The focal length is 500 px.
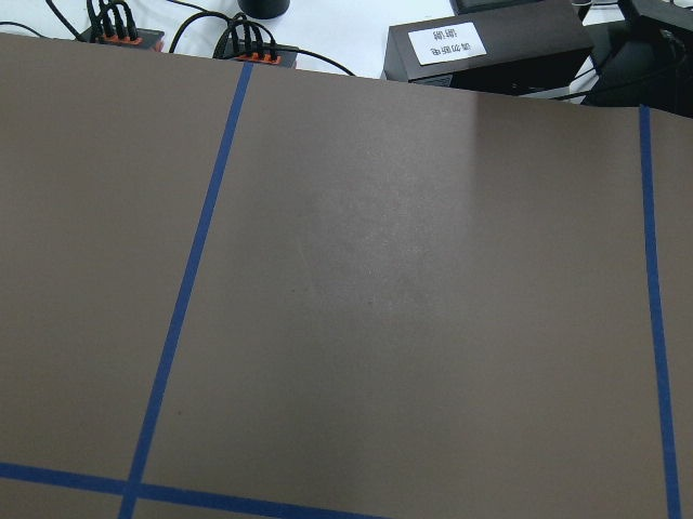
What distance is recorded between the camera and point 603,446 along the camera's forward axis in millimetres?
388

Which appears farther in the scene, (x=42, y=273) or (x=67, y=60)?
(x=67, y=60)

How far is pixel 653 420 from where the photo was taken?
15.62 inches

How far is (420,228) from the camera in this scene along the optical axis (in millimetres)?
450

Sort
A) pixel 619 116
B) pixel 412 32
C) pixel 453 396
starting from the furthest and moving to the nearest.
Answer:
pixel 412 32, pixel 619 116, pixel 453 396

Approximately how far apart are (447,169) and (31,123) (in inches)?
15.74

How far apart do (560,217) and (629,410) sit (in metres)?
0.173

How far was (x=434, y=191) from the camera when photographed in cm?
46.4

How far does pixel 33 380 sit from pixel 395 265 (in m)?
0.307

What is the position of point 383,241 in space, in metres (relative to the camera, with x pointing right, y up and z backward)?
(0.033, 0.014, -0.444)

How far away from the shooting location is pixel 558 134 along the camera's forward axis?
0.491 m

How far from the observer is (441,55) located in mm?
571

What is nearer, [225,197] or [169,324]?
[169,324]

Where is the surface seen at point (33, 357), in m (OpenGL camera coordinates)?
(-0.251, -0.080, -0.398)

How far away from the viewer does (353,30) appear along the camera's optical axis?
0.663m

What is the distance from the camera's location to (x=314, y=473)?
0.375m

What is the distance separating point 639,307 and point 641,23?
0.384 m

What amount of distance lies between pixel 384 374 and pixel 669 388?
233mm

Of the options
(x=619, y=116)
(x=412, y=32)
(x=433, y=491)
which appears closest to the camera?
(x=433, y=491)

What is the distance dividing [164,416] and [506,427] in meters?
0.266

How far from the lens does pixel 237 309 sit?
16.45 inches

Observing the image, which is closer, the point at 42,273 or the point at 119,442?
the point at 119,442

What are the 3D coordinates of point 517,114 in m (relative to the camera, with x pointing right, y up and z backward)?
(0.170, 0.144, -0.499)
